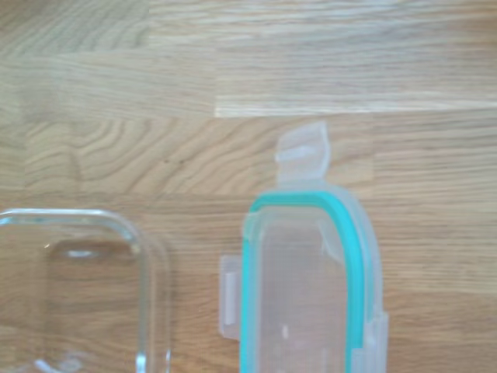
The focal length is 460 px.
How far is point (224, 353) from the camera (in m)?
0.288
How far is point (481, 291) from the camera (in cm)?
24.7
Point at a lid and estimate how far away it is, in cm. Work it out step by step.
Pixel: (313, 318)
Edges: (243, 247), (377, 247)
Size in pixels = 377 - 243 = 134 px
Real size: about 7.9 cm
Distance = focal length * real size / size in pixels = 460 * 7.9 / 134 = 27.1 cm
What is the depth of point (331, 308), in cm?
26.4
